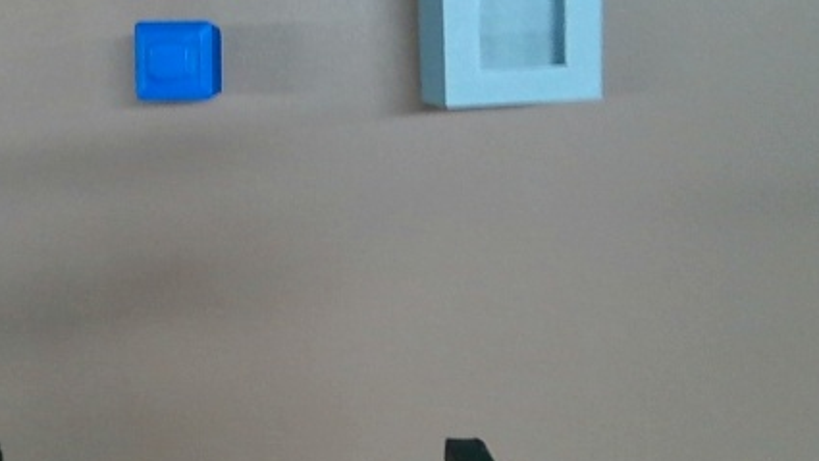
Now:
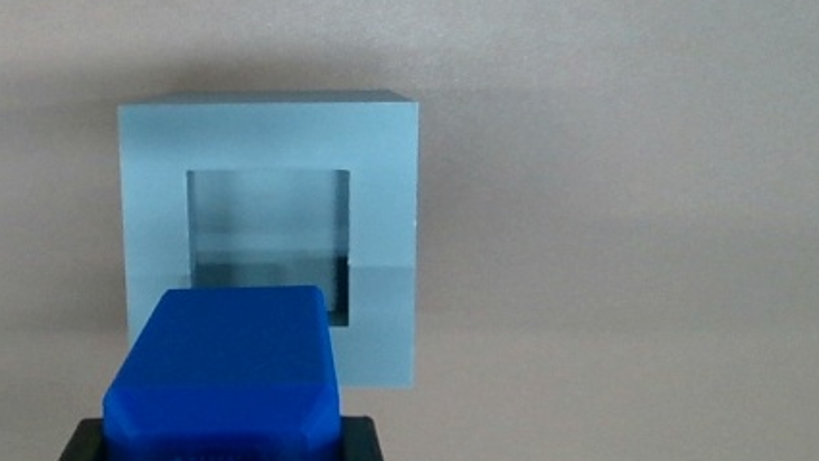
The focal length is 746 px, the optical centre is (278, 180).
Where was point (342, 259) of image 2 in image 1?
[560, 31]
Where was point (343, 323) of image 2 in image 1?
[563, 65]
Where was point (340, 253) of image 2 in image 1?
[559, 28]
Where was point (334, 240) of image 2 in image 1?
[555, 21]
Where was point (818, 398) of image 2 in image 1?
[812, 137]
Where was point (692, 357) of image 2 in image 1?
[736, 116]
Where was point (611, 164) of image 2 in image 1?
out of view
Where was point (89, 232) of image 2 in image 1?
[369, 56]
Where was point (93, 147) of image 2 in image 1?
[372, 3]
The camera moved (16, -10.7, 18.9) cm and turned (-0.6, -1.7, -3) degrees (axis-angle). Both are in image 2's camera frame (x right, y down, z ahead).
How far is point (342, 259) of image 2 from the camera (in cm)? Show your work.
Same point in image 1: (560, 31)
Lens distortion: small
Without the rotation = (560, 31) rotated by (0.6, 1.7, 3) degrees = (594, 37)
Parallax in x = 594 - 342 = 252 px
Pixels from centre = 594 - 278 = 316 px
Depth = (focal length × move right - pixels from centre × move ahead) / parallax = (746 × 16 - 316 × 18.9) / 252 = (11936 - 5972.4) / 252 = 5963.6 / 252 = 23.7 cm
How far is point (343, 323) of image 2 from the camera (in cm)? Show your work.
Same point in image 1: (563, 65)
Lens distortion: small
Without the rotation = (563, 65) rotated by (0.6, 1.7, 3) degrees = (595, 71)
Parallax in x = 595 - 343 = 252 px
Pixels from centre = 595 - 278 = 317 px
Depth = (focal length × move right - pixels from centre × move ahead) / parallax = (746 × 16 - 317 × 18.9) / 252 = (11936 - 5991.3) / 252 = 5944.7 / 252 = 23.6 cm
